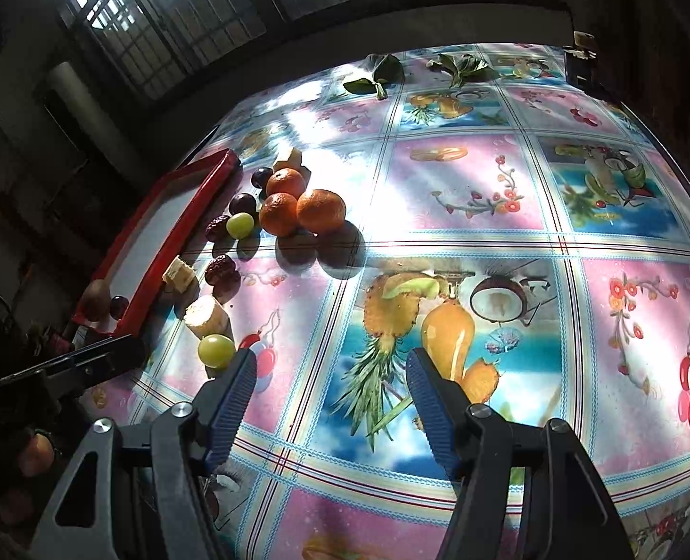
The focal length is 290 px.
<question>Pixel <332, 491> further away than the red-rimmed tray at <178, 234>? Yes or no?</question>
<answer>no</answer>
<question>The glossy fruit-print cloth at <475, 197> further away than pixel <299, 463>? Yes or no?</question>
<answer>yes</answer>
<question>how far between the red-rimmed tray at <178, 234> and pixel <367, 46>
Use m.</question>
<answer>~1.273m</answer>
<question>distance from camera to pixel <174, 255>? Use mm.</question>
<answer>Estimated at 271mm.</answer>
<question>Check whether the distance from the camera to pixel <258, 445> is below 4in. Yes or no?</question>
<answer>no</answer>
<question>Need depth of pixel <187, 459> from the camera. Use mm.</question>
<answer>About 53mm.</answer>
